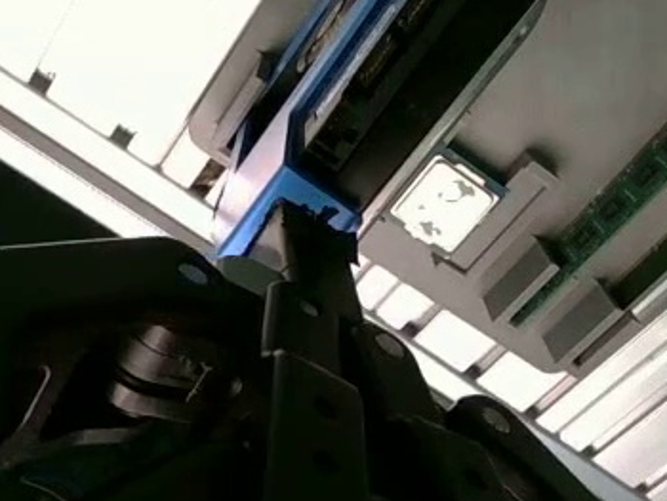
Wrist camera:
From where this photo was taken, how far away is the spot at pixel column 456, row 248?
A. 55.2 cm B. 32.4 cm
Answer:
B
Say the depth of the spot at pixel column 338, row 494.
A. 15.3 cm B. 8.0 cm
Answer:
B
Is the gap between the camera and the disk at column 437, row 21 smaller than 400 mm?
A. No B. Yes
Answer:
B
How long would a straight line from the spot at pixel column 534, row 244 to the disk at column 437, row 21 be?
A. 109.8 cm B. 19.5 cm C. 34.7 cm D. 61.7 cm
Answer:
B
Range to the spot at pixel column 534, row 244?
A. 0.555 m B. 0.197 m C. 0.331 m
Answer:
C
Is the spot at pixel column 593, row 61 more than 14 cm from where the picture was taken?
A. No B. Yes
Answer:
B
